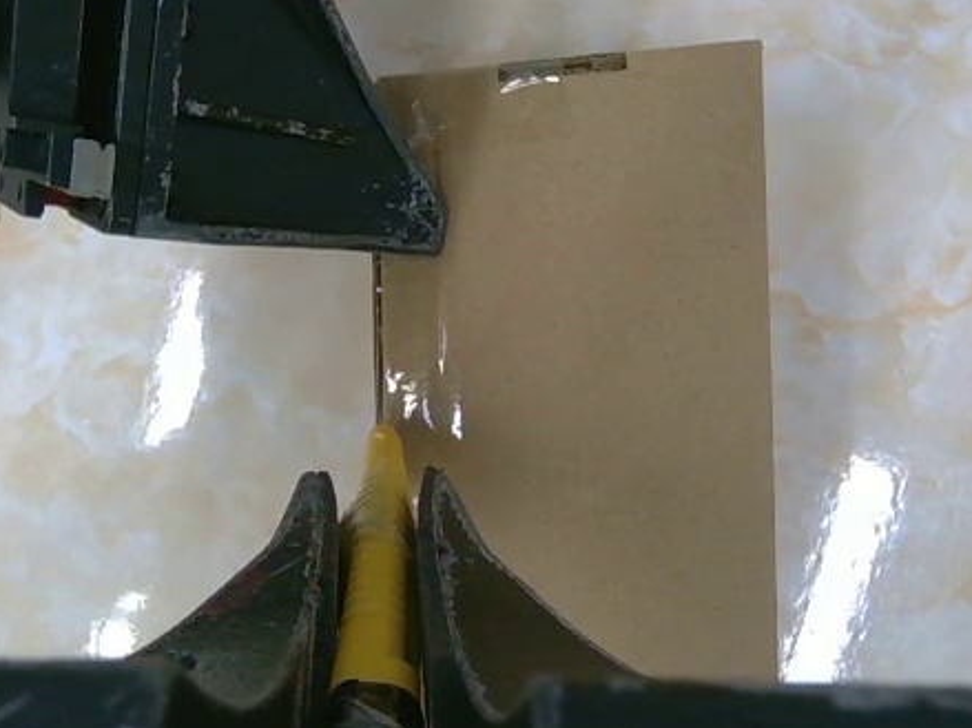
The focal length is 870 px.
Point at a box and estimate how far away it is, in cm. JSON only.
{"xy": [576, 359], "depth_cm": 20.4}
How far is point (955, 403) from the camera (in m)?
0.233
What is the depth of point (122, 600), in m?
0.283
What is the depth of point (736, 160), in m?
0.196
